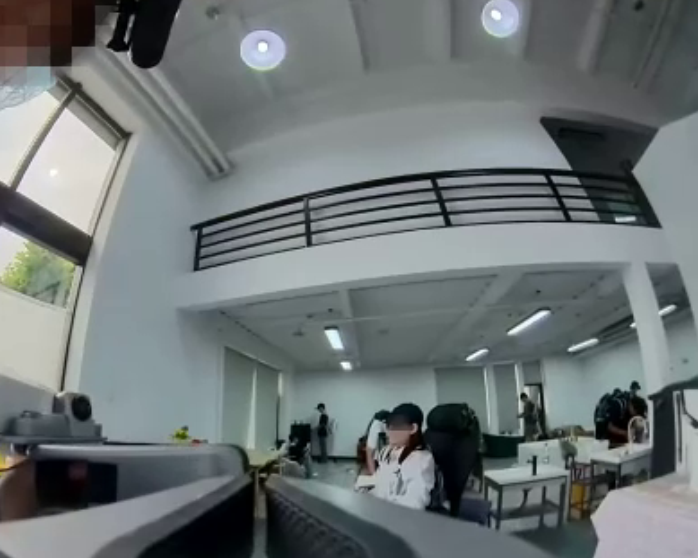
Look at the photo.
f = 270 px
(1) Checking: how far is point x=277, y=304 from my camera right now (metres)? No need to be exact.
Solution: Looks like 3.6 m.
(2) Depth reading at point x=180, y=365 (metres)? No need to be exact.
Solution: Roughly 2.6 m from the viewpoint.
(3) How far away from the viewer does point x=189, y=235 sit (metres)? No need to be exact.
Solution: It's roughly 3.3 m from the lens.
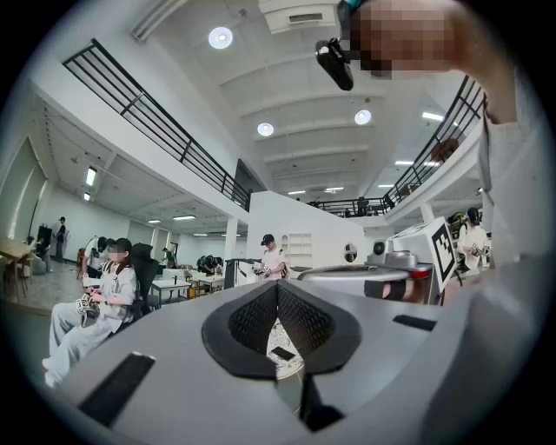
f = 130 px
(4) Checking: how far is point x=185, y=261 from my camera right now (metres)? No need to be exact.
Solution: Looks like 5.4 m.
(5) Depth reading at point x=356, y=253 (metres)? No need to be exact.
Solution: Roughly 3.6 m from the viewpoint.
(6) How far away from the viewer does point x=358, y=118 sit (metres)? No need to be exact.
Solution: It's roughly 3.0 m from the lens.
